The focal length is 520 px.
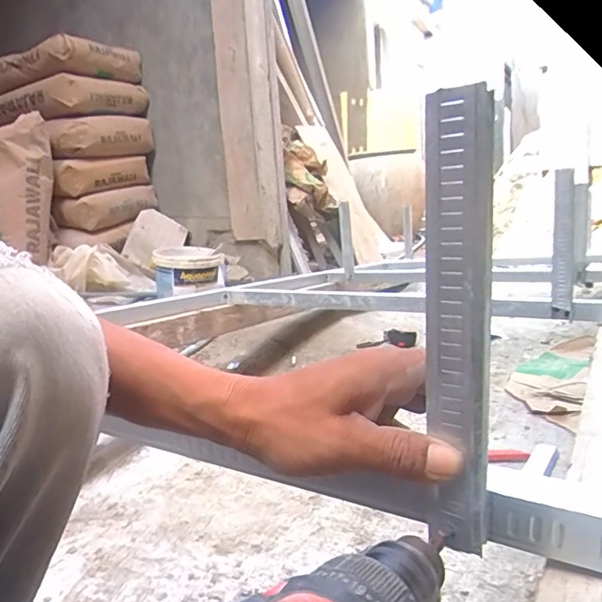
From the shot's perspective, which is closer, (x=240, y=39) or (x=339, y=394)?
(x=339, y=394)

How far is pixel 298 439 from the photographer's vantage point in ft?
0.81

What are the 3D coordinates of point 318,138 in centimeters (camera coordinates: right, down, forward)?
(8.9, -82.4, 261.9)

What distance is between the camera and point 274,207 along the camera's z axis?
6.694 feet

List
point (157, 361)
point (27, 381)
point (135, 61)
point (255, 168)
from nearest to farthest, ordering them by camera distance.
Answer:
point (27, 381), point (157, 361), point (255, 168), point (135, 61)

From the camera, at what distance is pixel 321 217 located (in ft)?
7.62

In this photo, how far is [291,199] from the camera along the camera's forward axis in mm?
2212

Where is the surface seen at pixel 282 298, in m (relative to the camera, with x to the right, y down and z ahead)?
(-0.038, -0.004, 1.061)

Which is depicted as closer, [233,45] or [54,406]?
[54,406]

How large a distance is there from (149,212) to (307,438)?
1991mm

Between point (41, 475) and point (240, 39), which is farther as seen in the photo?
point (240, 39)

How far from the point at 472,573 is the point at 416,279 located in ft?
3.28

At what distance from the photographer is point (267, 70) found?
6.706 feet

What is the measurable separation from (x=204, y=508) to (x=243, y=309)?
1.607 ft

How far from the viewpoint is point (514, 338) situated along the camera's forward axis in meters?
1.55

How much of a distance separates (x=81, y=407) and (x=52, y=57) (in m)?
2.17

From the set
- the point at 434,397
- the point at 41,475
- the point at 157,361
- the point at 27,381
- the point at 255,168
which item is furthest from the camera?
the point at 255,168

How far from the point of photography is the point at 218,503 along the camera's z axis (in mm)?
735

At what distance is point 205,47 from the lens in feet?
6.93

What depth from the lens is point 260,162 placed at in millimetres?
2020

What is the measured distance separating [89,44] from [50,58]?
0.545 ft

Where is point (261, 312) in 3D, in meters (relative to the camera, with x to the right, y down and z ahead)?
(-0.095, 0.028, 1.236)

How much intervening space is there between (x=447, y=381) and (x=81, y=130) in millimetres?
2050
